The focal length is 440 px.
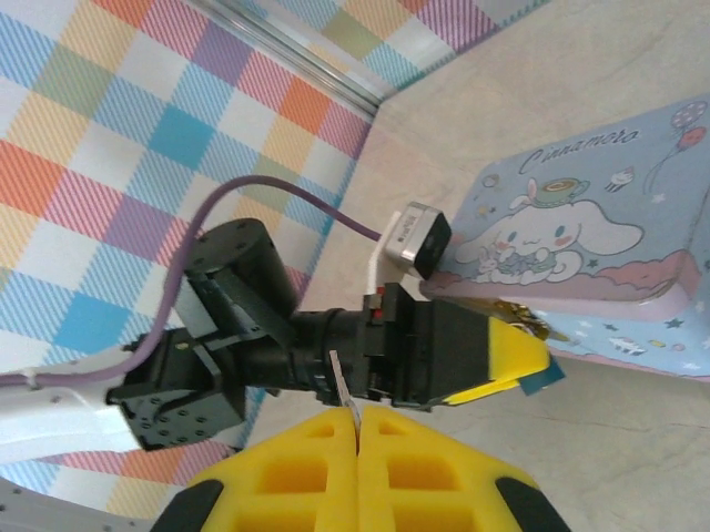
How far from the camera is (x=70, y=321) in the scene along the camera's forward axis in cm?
69.0

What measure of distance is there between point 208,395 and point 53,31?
70.6 cm

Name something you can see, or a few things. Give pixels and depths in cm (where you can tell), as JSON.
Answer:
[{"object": "key", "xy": [342, 386]}, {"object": "padlock", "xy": [544, 380], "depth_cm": 24.4}, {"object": "tin", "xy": [588, 222], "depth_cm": 23.5}]

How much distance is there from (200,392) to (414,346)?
0.473 ft

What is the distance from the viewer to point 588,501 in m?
0.261

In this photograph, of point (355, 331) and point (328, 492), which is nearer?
point (328, 492)

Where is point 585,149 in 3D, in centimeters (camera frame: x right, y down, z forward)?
(14.6, -7.3, 26.7)

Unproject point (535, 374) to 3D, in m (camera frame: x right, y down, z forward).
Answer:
(0.104, 0.060, 0.244)

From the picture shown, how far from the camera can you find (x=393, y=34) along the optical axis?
712 mm

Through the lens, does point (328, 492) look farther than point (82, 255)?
No

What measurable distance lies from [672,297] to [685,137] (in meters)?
0.088

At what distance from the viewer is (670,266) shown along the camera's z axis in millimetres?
185

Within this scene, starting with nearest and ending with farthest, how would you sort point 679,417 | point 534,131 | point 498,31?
point 679,417, point 534,131, point 498,31

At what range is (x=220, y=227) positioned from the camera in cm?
28.7

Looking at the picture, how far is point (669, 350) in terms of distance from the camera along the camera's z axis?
8.26 inches

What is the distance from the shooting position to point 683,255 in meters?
0.184

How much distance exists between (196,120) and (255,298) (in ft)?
2.055

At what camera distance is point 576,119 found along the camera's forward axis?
1.289 feet
